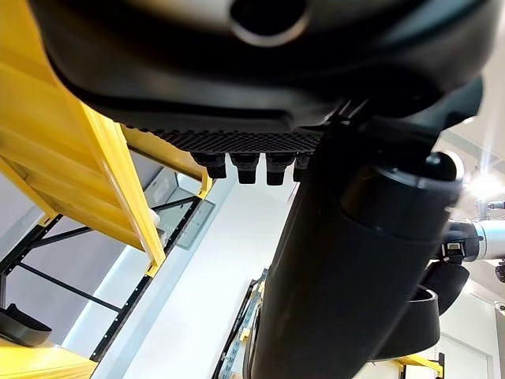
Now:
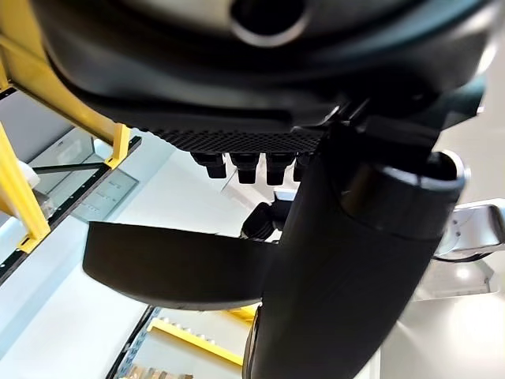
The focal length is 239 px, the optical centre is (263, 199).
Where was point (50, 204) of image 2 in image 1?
[165, 236]
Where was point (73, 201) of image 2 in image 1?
[178, 231]
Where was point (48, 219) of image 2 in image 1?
[164, 248]
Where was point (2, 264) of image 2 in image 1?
[136, 288]
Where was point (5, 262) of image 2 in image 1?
[138, 286]
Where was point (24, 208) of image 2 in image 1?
[150, 242]
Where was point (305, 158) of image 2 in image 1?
on the gripper
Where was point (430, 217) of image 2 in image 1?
on the gripper
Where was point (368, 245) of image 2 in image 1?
on the gripper
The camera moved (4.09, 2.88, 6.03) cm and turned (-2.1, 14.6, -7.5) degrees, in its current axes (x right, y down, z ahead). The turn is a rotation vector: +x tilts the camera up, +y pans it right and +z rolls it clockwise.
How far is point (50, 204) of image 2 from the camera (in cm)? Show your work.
In image 1: (165, 236)
Lens distortion: small
With the camera's turn undone = (165, 236) rotated by (2.1, -14.6, 7.5) degrees = (80, 213)
Disparity in x = 80 − 50 = 30 px
Pixels from centre = 80 − 263 = -183 px
Depth = (focal length × move right − pixels from centre × move ahead) ÷ disparity = (239 × 4.09 − (-183) × 6.03) ÷ 30 = (977.51 − (-1103.49)) ÷ 30 = 2081 ÷ 30 = 69.4 cm
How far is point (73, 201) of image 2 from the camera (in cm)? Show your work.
In image 1: (178, 231)
Lens distortion: small
With the camera's turn undone = (178, 231) rotated by (2.1, -14.6, 7.5) degrees = (98, 209)
Disparity in x = 98 − 73 = 25 px
Pixels from centre = 98 − 263 = -165 px
Depth = (focal length × move right − pixels from centre × move ahead) ÷ disparity = (239 × 4.09 − (-165) × 6.03) ÷ 25 = (977.51 − (-994.95)) ÷ 25 = 1972.46 ÷ 25 = 78.9 cm
